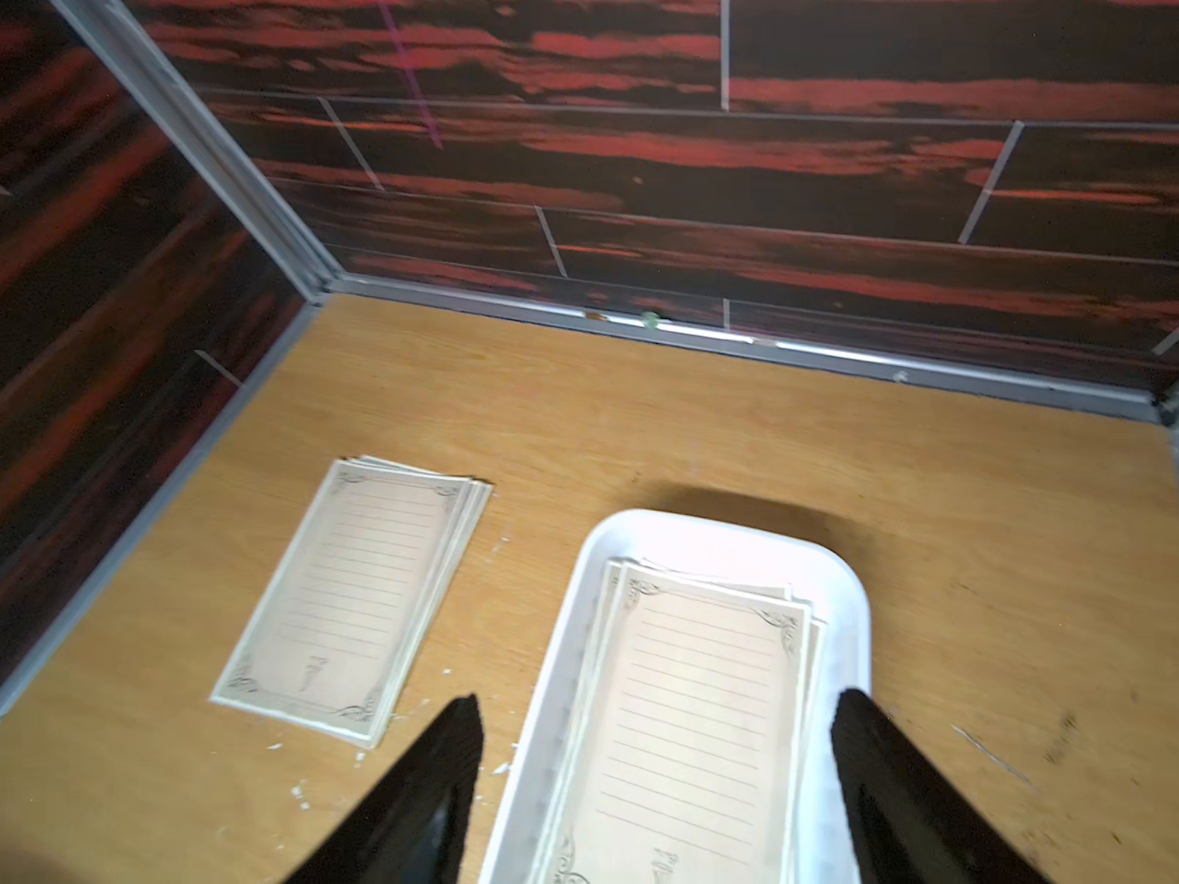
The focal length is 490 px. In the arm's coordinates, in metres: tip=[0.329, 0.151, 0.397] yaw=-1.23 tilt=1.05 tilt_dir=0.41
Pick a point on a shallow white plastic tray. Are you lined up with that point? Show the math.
Shallow white plastic tray: pixel (671, 541)
Going straight down, the gripper lands at: (700, 775)
Offset right in the image ≈ -0.017 m
Offset up in the image ≈ 0.177 m
Image right, in the arm's axes = (cos(yaw), sin(yaw)) = (cos(-1.23), sin(-1.23)) = (0.334, -0.942)
Image up, in the arm's axes = (-sin(yaw), cos(yaw)) = (0.942, 0.334)
Move = offset right × image right + offset up × image up = -0.017 × (0.334, -0.942) + 0.177 × (0.942, 0.334) = (0.161, 0.075) m
Goal = tip + move = (0.329, 0.151) + (0.161, 0.075) = (0.490, 0.226) m
Length of the move = √(0.161² + 0.075²) = 0.178 m
Lined up (within 0.02 m)? 0.178 ≥ 0.02, so no
